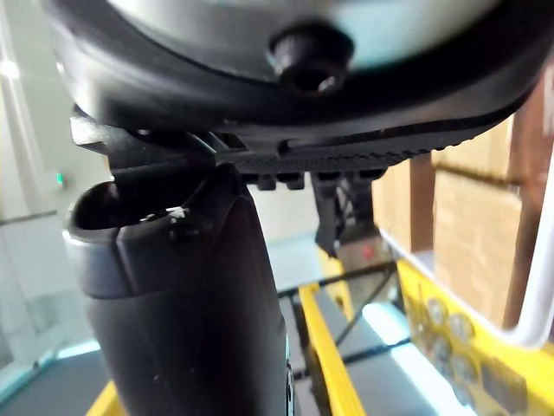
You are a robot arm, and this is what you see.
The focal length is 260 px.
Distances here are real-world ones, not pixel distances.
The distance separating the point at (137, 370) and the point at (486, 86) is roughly nine centimetres.
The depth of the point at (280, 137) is six centimetres.
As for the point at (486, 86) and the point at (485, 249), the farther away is the point at (485, 249).
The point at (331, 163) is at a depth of nine centimetres.
